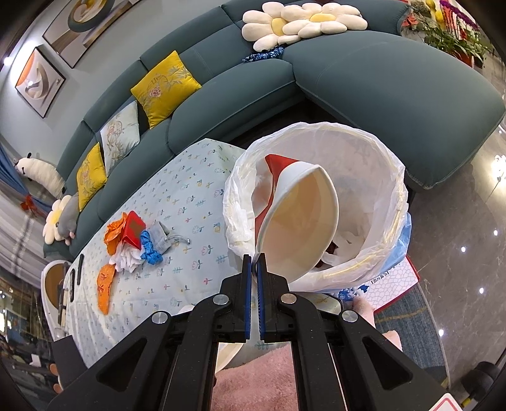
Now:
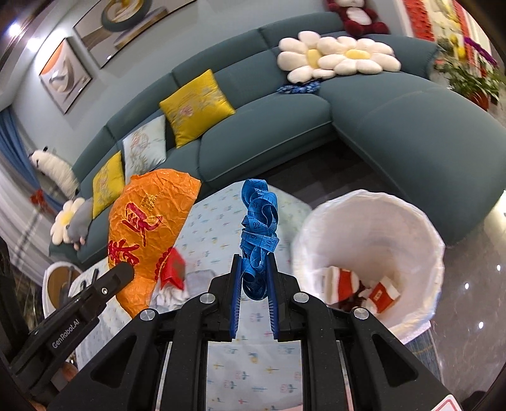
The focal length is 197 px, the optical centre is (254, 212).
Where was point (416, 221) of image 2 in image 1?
[367, 146]
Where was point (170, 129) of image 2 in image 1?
[143, 113]
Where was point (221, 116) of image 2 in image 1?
[188, 92]
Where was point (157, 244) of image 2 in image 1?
moved
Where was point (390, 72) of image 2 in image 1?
[356, 31]
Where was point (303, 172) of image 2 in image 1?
hidden
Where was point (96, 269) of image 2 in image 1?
[82, 254]
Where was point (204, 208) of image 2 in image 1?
[163, 173]
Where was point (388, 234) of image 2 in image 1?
[345, 171]
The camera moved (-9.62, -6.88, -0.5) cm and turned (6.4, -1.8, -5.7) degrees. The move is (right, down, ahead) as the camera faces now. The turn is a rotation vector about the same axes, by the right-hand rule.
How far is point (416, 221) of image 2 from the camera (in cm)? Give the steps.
Same point in image 1: (367, 146)
Lens distortion: too large to triangulate
Depth by eye: about 25.3 cm
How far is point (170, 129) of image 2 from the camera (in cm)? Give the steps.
Same point in image 1: (143, 113)
Lens distortion: too large to triangulate
Depth by eye: about 118.6 cm
